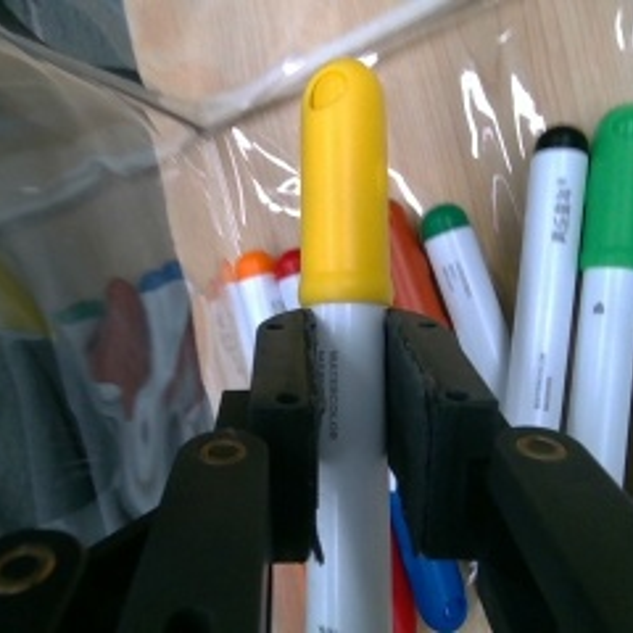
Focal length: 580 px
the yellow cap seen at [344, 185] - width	1.9 centimeters
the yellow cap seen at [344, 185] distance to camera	12.0 centimeters
